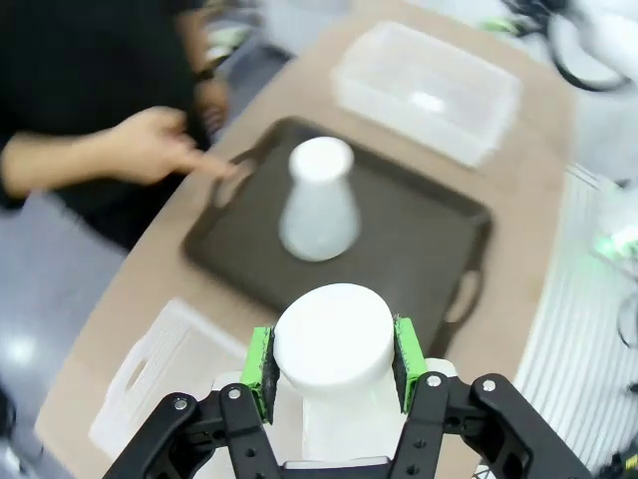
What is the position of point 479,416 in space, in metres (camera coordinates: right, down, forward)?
(0.053, 0.057, 0.102)

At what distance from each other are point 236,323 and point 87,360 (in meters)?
0.24

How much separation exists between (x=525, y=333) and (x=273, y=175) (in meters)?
0.45

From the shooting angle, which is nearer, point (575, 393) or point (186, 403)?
point (186, 403)

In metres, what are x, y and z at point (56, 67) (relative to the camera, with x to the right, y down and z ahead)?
(-0.332, -0.223, 0.330)

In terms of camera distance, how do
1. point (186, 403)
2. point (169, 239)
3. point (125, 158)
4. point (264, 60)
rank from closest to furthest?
point (186, 403) → point (125, 158) → point (169, 239) → point (264, 60)

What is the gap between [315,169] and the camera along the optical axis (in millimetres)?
351

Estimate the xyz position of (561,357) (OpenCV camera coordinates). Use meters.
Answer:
(0.486, 0.227, 0.585)

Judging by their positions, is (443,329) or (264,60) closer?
(443,329)

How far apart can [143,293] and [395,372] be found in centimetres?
44.4

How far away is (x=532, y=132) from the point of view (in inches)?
23.94

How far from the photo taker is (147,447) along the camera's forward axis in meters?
0.08

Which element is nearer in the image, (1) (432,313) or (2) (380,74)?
(1) (432,313)

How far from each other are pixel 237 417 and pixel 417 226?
0.46m

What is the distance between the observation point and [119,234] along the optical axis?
2.188ft

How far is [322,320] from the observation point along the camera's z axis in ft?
0.49

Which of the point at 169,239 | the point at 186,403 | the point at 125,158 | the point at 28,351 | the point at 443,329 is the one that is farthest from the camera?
the point at 28,351

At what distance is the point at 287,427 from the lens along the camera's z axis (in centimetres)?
41.3

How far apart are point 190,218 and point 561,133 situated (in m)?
0.73

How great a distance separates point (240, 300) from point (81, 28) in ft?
1.40

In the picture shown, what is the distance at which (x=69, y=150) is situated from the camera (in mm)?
371

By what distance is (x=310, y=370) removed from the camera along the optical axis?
133 millimetres

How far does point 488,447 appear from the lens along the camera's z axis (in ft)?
0.32
